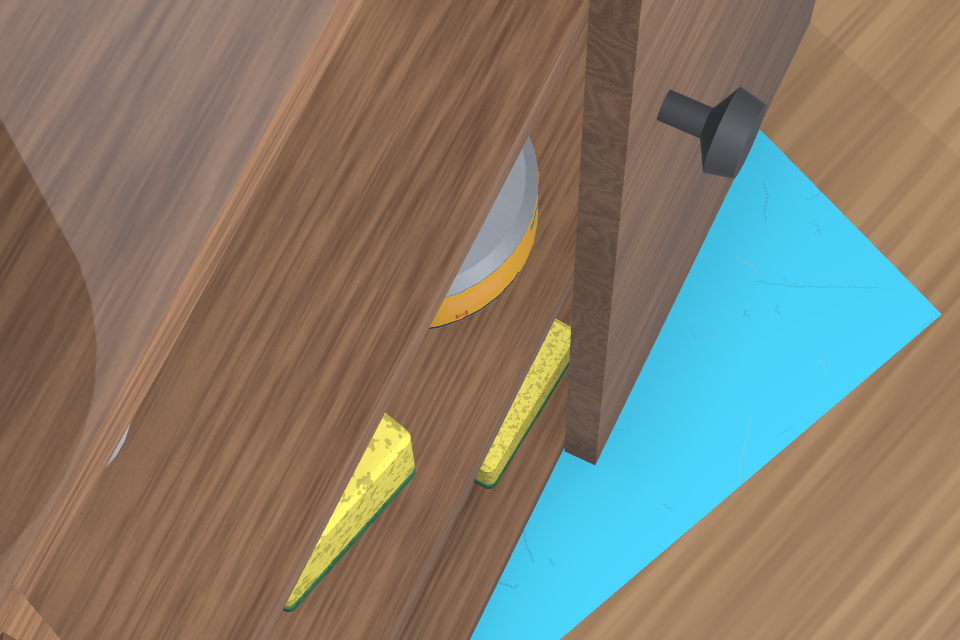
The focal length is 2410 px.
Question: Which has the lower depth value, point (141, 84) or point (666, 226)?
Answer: point (141, 84)

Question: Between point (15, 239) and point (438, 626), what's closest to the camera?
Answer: point (15, 239)

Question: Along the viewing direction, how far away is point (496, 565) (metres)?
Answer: 0.961 metres

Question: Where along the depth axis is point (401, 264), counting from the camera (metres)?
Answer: 0.592 metres

